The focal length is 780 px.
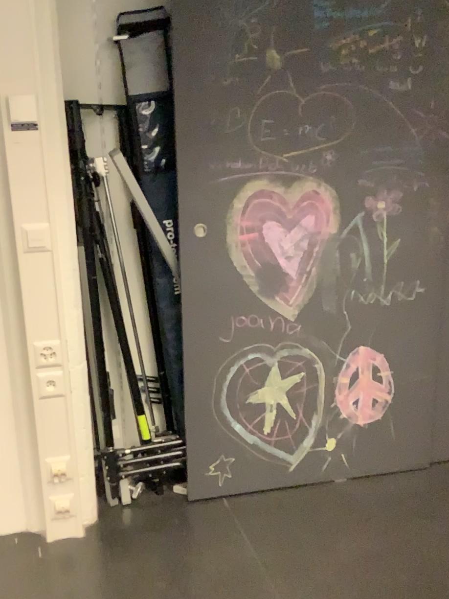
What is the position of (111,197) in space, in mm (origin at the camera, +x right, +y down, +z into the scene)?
(-420, -377, 2909)

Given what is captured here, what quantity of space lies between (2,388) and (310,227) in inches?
48.2

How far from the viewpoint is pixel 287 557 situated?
259 cm

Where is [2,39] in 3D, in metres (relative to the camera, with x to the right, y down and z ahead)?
(-0.67, -0.78, 2.37)

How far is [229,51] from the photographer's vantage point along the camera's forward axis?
2584 millimetres

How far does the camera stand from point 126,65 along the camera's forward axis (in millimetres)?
2790

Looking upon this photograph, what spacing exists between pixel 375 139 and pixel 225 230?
63cm

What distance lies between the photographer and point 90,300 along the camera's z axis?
2.96 m

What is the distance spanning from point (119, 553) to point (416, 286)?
148 centimetres

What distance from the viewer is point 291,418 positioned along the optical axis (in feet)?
9.82

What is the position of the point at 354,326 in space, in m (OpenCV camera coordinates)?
(0.49, 0.10, 2.96)

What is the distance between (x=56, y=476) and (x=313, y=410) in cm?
101

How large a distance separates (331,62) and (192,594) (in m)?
1.81

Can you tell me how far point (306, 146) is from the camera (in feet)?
8.99

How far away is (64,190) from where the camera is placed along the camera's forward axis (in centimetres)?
248

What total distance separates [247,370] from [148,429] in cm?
51

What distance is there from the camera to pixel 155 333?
2.95m

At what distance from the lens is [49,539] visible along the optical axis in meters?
2.71
